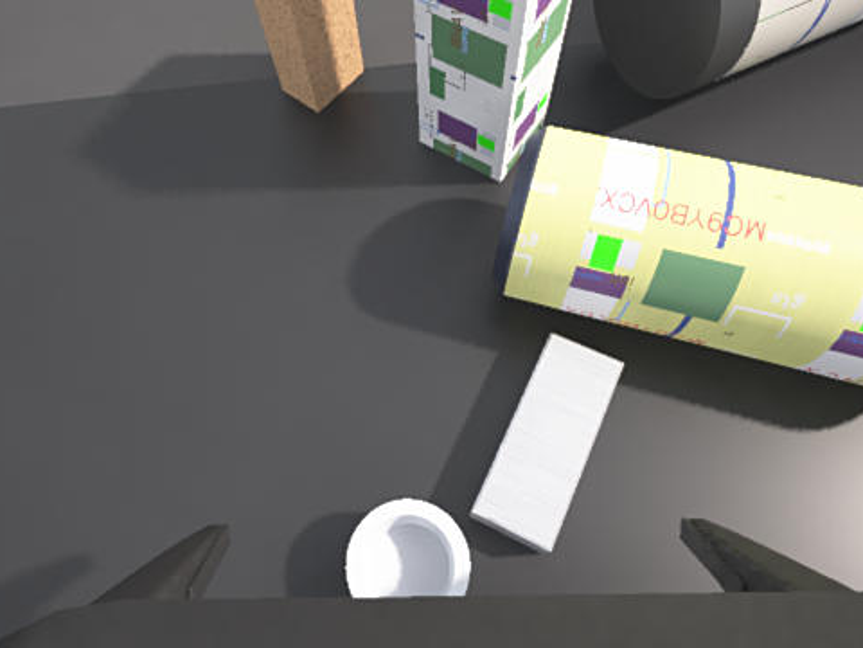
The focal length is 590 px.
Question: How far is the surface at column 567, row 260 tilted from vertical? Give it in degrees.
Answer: 34°

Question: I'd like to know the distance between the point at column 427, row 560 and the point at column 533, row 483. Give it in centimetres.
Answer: 3.8cm

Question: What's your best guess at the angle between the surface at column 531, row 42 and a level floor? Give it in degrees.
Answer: 90°

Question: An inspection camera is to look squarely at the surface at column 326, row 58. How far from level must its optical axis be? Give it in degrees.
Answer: 0°

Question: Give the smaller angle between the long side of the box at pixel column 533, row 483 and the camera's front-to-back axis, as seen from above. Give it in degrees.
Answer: 27°

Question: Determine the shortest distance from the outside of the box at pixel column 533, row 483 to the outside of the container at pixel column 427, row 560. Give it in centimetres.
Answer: 0.6cm

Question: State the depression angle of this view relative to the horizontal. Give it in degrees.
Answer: 67°

